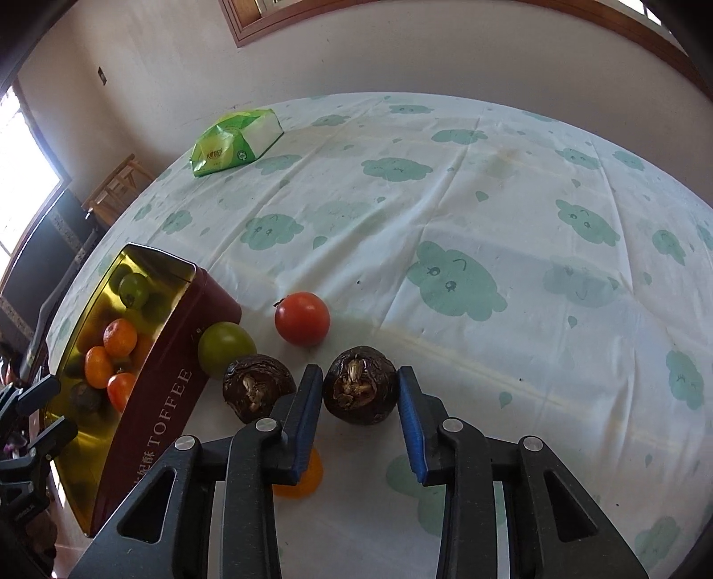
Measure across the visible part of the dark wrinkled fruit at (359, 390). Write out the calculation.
True size ≈ 3.4 cm
Edges: (345, 420), (379, 351)
Size in pixels = √((379 - 345)² + (420 - 351)²) = 77 px
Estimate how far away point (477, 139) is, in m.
0.249
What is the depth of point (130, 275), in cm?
20.2
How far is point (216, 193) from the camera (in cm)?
30.5
